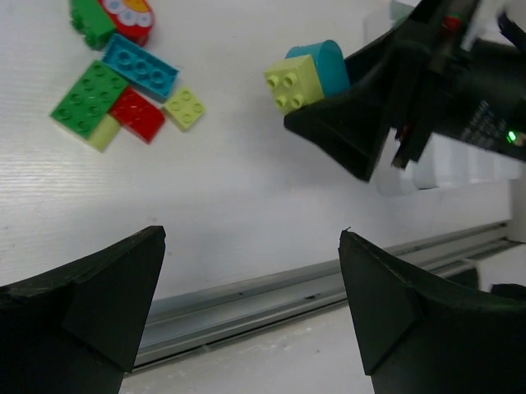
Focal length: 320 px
### To swap the little yellow-green brick at (292, 81) and the dark green brick at (97, 89), which way should someone at the camera slide the dark green brick at (97, 89), left or right?
1) right 2) left
1

### Would the dark green brick at (97, 89) mostly fit inside a crop of the image's left half?
1) no 2) yes
2

